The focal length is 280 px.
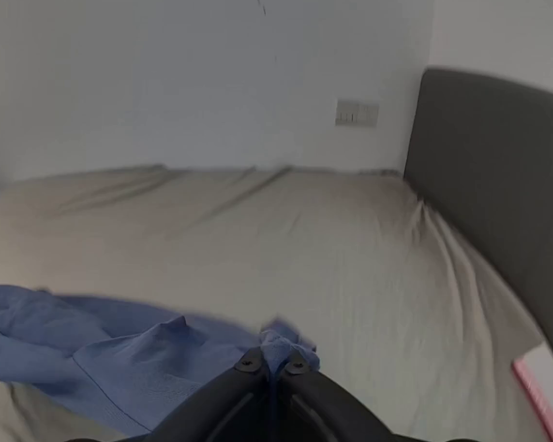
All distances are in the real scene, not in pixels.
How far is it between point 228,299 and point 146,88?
2.814 ft

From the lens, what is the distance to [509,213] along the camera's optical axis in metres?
0.55

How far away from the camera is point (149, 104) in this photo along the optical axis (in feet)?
3.05

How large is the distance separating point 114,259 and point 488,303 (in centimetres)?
90.5

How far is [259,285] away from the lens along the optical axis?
1.811ft

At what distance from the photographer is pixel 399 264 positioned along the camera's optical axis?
0.63 m

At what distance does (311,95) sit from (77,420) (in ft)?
3.66

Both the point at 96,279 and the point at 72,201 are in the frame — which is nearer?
the point at 96,279

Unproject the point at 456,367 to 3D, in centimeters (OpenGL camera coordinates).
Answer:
(32.7, -26.0, -37.8)

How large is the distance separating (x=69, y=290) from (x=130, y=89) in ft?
2.56

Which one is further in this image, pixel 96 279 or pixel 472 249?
pixel 472 249

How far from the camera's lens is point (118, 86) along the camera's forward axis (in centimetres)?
87.4

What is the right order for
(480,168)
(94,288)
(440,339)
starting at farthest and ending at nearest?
(480,168), (94,288), (440,339)

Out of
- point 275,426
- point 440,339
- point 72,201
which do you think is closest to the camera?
point 275,426

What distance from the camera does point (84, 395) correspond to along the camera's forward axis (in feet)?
0.89

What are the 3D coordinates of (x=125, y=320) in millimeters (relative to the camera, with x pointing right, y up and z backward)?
(-275, -179, -429)

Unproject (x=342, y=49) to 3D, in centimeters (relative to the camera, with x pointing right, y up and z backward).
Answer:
(24.1, 62.9, -86.8)

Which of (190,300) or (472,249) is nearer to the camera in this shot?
(190,300)

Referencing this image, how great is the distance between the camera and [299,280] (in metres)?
0.57

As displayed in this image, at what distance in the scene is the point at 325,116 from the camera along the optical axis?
1.01m

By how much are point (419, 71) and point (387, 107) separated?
21.1cm

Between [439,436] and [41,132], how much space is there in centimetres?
163.9

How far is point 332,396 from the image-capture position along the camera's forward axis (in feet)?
0.23
